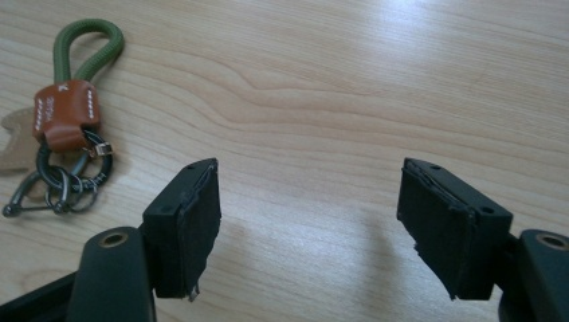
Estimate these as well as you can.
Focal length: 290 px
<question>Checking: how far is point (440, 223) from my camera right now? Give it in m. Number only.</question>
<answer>0.074</answer>
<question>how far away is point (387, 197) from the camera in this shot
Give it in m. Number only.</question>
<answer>0.124</answer>
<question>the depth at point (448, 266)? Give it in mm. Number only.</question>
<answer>72</answer>
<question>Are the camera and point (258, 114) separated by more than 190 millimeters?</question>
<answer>no</answer>
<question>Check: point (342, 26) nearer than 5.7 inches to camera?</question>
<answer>no</answer>
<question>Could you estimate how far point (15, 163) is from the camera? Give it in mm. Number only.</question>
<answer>132</answer>
